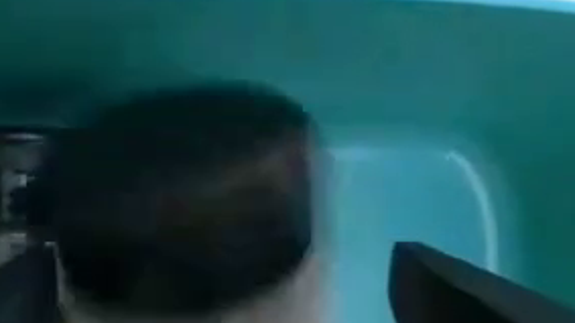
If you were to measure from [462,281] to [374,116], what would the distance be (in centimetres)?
9.7

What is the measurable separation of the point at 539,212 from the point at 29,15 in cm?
15.8

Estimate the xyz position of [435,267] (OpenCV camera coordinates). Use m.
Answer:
(0.021, 0.015, 0.101)

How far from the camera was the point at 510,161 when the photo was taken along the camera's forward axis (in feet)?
0.69

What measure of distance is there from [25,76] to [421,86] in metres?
0.10

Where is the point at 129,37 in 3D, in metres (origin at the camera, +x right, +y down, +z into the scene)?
(-0.030, -0.024, 0.123)

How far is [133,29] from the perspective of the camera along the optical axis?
0.12 metres

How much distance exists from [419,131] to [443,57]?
44 millimetres

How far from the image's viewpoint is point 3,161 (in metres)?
0.12

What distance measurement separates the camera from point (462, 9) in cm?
13.9

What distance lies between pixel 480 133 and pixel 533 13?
0.06m

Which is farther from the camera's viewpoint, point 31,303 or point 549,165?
point 549,165

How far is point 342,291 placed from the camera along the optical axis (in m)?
0.19

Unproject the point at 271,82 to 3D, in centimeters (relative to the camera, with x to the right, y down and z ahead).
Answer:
(-0.4, -1.8, 15.5)

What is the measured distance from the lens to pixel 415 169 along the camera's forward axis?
208 mm

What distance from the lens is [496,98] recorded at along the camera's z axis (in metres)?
0.18

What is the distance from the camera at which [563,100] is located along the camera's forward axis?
182 mm

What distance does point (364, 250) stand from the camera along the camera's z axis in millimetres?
197

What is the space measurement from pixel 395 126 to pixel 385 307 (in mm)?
52
